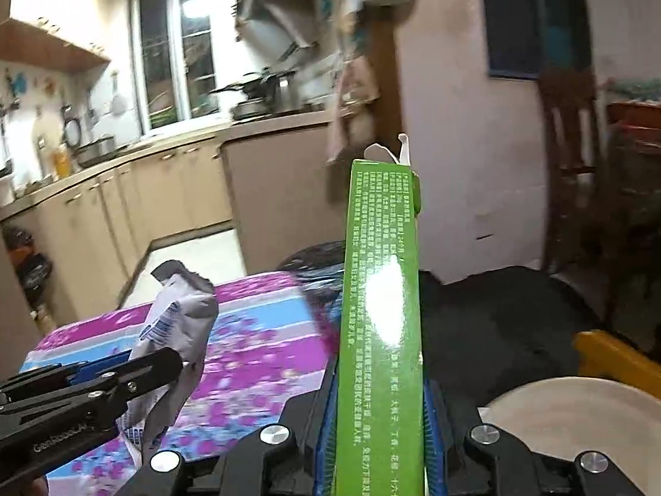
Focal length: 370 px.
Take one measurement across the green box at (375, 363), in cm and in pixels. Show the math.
True size ≈ 2.4 cm
Endpoints: (338, 363), (421, 363)
Size in pixels = 421 − 338 = 83 px
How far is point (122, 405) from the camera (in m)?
0.12
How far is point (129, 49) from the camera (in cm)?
214.2
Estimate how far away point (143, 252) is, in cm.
227.3
